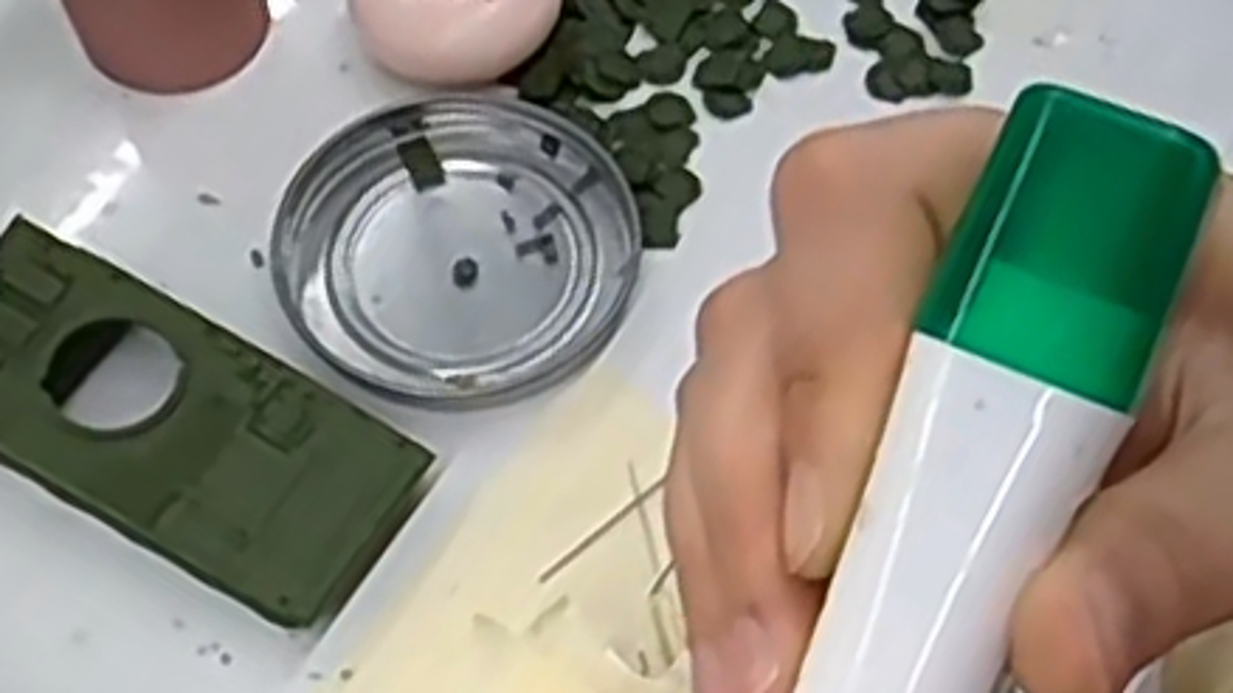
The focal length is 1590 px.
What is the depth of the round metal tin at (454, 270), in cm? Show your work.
Edge pixels: (267, 249), (642, 249)
Real span ≈ 8.5 cm
Span in pixels = 642 - 267 = 375 px
Depth = focal length · real span / span in pixels = 1590 · 8.5 / 375 = 36.0 cm
